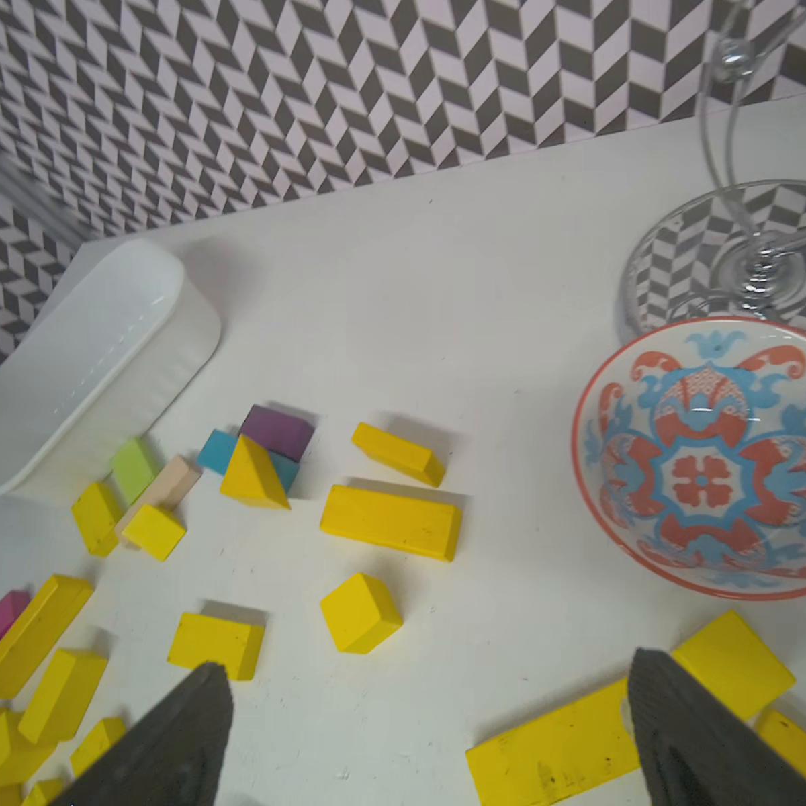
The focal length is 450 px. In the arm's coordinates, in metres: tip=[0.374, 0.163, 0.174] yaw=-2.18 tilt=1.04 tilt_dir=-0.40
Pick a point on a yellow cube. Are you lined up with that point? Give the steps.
Yellow cube: at (360, 613)
Spot straight below the gripper: (515, 695)
Offset right in the picture ≈ -0.077 m
Offset up in the picture ≈ 0.037 m
Picture right, in the arm's axes = (cos(yaw), sin(yaw)) = (cos(-2.18), sin(-2.18)) = (-0.572, -0.820)
Picture up, in the arm's axes = (-sin(yaw), cos(yaw)) = (0.820, -0.572)
Move = offset right × picture right + offset up × picture up = -0.077 × (-0.572, -0.820) + 0.037 × (0.820, -0.572) = (0.074, 0.042) m
Goal = tip + move = (0.374, 0.163) + (0.074, 0.042) = (0.448, 0.205) m
Length of the move = √(0.074² + 0.042²) = 0.085 m
Lined up (within 0.02 m)? 0.085 ≥ 0.02, so no
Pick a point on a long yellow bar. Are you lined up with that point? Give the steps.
Long yellow bar: at (554, 751)
Spot straight below the gripper: (515, 695)
Offset right in the picture ≈ 0.016 m
Offset up in the picture ≈ -0.021 m
Picture right, in the arm's axes = (cos(yaw), sin(yaw)) = (cos(-2.18), sin(-2.18)) = (-0.572, -0.820)
Picture up, in the arm's axes = (-sin(yaw), cos(yaw)) = (0.820, -0.572)
Move = offset right × picture right + offset up × picture up = 0.016 × (-0.572, -0.820) + (-0.021) × (0.820, -0.572) = (-0.026, -0.001) m
Goal = tip + move = (0.374, 0.163) + (-0.026, -0.001) = (0.348, 0.162) m
Length of the move = √((-0.026)² + (-0.001)²) = 0.026 m
Lined up (within 0.02 m)? 0.026 ≥ 0.02, so no
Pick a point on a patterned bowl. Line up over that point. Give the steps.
Patterned bowl: at (742, 460)
Spot straight below the gripper: (515, 695)
Offset right in the picture ≈ 0.126 m
Offset up in the picture ≈ 0.095 m
Picture right, in the arm's axes = (cos(yaw), sin(yaw)) = (cos(-2.18), sin(-2.18)) = (-0.572, -0.820)
Picture up, in the arm's axes = (-sin(yaw), cos(yaw)) = (0.820, -0.572)
Move = offset right × picture right + offset up × picture up = 0.126 × (-0.572, -0.820) + 0.095 × (0.820, -0.572) = (0.006, -0.158) m
Goal = tip + move = (0.374, 0.163) + (0.006, -0.158) = (0.380, 0.005) m
Length of the move = √(0.006² + (-0.158)²) = 0.158 m
Already lined up (within 0.02 m)? 0.158 ≥ 0.02, so no
